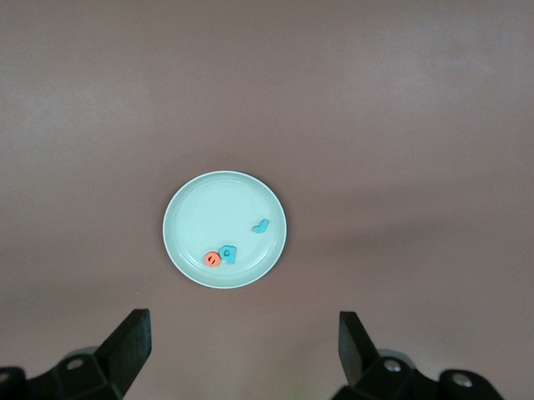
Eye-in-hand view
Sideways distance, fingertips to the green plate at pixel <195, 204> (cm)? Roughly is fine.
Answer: 11cm left
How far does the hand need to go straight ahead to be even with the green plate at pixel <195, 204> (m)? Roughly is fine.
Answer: About 0.37m
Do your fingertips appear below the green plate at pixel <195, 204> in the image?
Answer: Yes
